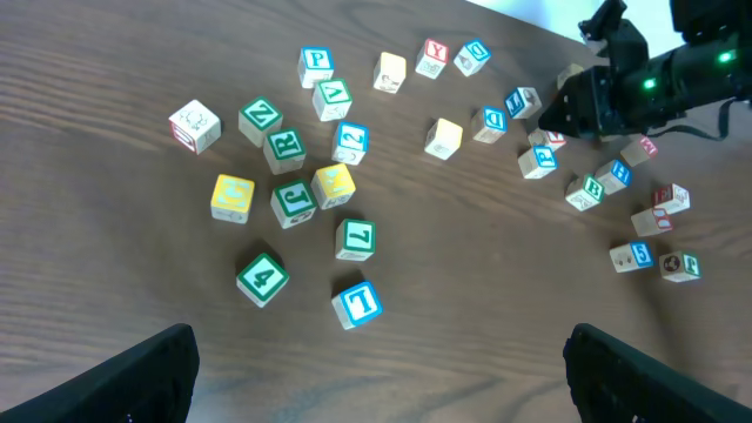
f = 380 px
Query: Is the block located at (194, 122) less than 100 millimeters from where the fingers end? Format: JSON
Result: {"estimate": false}
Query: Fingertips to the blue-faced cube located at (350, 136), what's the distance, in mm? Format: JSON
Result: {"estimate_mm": 308}
